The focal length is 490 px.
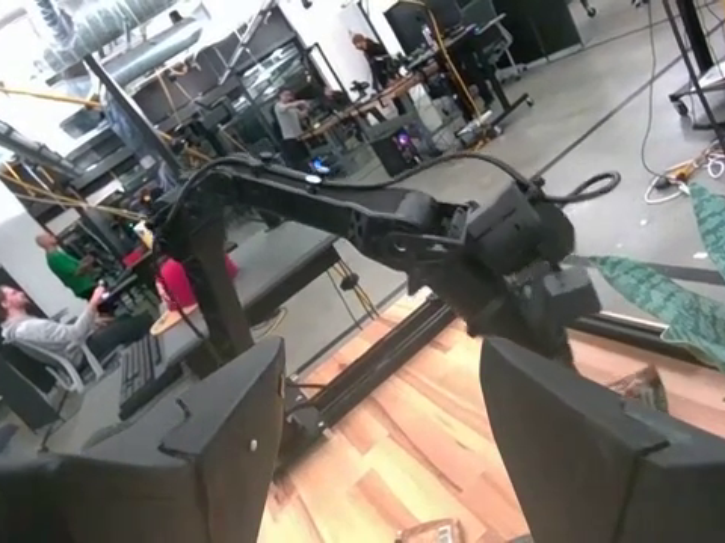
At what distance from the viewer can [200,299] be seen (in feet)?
1.901

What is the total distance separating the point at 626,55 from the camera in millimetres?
4532

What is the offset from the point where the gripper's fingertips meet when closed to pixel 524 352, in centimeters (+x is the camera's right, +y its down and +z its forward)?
(2.6, -0.3, -1.3)

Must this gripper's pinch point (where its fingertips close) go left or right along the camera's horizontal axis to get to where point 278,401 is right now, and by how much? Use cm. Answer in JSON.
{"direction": "left", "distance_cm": 2.2}

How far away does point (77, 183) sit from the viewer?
4.557 metres

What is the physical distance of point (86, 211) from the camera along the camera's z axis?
4.415m

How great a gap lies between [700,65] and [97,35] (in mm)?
4349

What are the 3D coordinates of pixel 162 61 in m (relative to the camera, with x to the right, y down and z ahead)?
(-1.987, -2.089, 4.751)

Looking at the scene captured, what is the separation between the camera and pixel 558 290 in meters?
0.431

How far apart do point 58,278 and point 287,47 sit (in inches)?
127.66

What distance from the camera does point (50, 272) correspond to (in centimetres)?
444.4

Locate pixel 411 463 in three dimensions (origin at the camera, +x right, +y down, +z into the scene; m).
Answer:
(0.056, 0.224, 0.568)

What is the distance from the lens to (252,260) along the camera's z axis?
1.227 m

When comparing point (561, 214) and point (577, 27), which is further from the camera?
point (577, 27)

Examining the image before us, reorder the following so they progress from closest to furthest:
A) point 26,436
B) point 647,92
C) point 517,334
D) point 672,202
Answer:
point 517,334
point 672,202
point 647,92
point 26,436

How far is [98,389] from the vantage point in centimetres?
132.9

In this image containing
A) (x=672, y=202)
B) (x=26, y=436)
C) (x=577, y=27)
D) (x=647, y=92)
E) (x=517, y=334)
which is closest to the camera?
(x=517, y=334)

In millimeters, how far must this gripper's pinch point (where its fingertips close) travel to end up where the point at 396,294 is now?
2842

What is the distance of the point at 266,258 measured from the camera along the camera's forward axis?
3.846ft

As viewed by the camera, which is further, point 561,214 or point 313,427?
point 313,427

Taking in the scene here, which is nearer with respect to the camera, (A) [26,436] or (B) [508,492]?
(B) [508,492]

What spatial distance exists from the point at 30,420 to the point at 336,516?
4.803m

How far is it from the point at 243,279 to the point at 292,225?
26.3 cm

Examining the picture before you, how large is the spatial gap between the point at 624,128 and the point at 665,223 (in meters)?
1.359

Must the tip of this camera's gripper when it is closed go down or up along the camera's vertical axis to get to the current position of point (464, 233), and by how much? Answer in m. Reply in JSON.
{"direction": "up", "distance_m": 0.053}

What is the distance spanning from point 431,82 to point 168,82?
265.1 centimetres

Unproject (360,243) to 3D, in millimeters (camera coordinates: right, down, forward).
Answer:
(-3, -26, 456)
